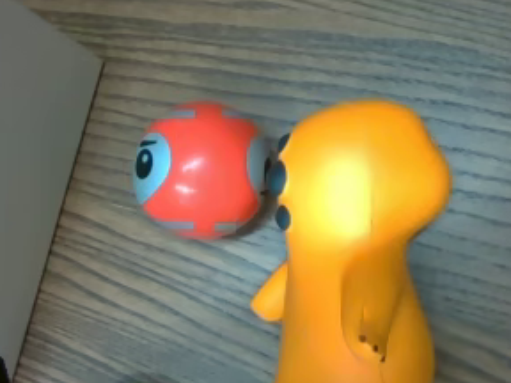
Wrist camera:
Q: Scanning this image left to right, as in English, would you reach the painted eye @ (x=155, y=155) before or after the centre?
[A] after
[B] before
A: B
Q: To slide the painted eye toward the centre of the photo, which side of it should you push on, right or left?
[A] left
[B] right
A: A
